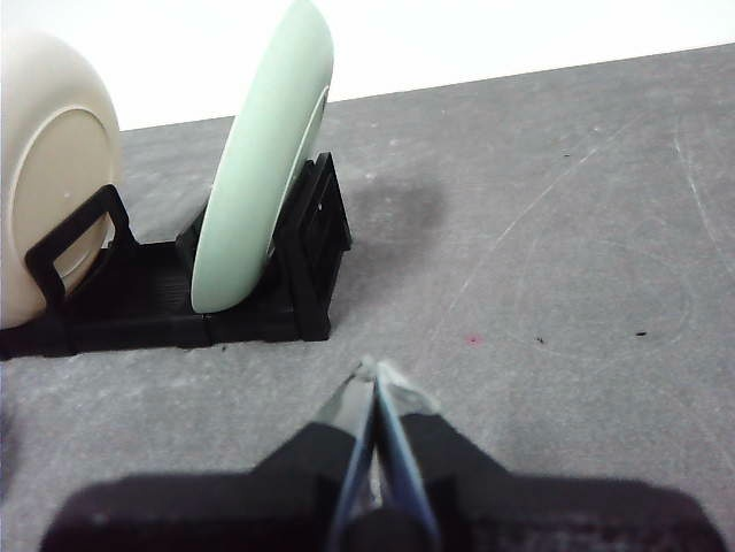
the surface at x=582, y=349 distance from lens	28.7 cm
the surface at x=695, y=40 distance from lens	66.0 cm
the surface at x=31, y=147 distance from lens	30.5 cm
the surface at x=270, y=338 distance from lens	33.8 cm
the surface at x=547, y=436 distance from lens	24.7 cm
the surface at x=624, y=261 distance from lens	34.3 cm
